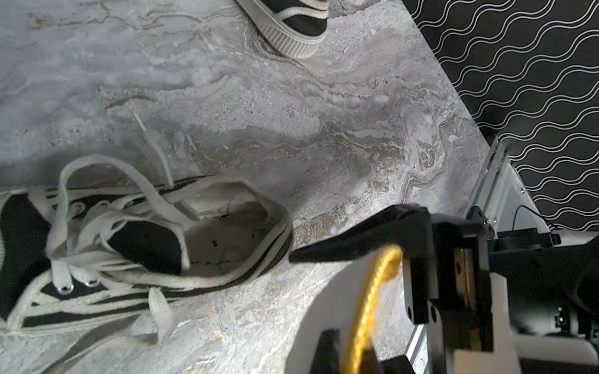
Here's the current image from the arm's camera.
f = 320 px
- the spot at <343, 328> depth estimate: 9.1 centimetres
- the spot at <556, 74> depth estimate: 51.0 centimetres
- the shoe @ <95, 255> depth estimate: 21.3 centimetres
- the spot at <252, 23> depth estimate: 39.3 centimetres
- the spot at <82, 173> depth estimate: 28.7 centimetres
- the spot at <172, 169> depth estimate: 32.0 centimetres
